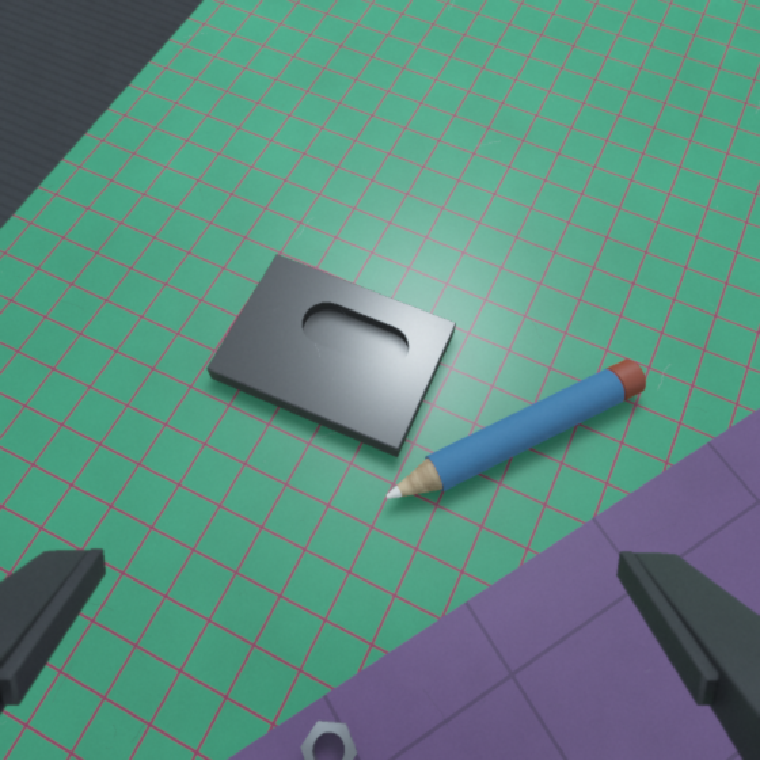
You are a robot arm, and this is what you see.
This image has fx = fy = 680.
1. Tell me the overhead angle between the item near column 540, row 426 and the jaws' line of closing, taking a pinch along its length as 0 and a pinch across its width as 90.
27 degrees
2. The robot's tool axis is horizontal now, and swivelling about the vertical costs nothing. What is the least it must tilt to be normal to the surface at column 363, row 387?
90 degrees
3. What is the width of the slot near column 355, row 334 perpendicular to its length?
0.8 in
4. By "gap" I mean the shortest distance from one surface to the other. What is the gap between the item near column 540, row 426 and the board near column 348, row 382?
0.3 in
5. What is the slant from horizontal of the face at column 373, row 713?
0 degrees
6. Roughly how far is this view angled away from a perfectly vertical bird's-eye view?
24 degrees
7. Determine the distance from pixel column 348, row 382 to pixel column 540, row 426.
3.1 in
